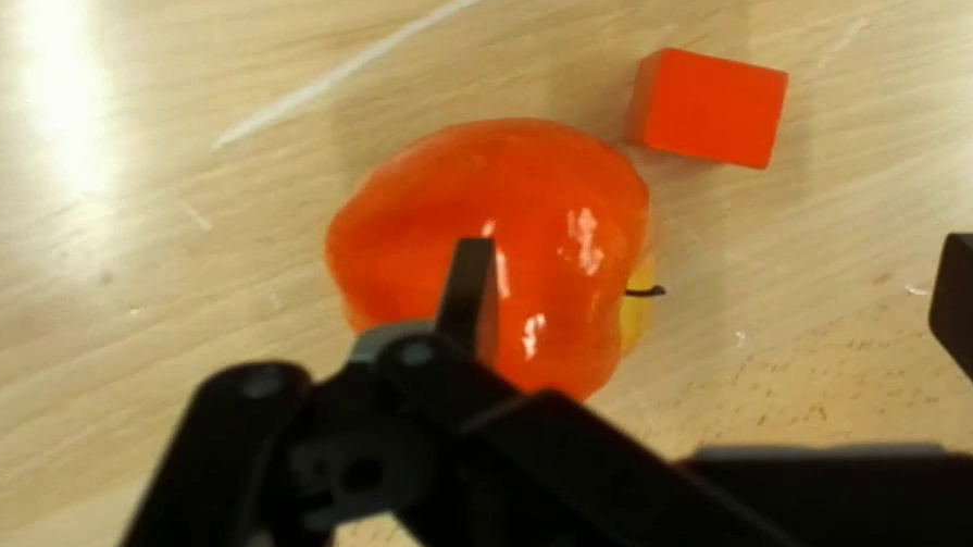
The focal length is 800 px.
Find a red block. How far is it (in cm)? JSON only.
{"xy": [715, 109], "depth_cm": 21.7}
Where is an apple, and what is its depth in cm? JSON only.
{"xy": [521, 218], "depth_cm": 18.6}
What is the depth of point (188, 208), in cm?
24.3
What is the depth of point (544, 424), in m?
0.09
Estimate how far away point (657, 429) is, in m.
0.27
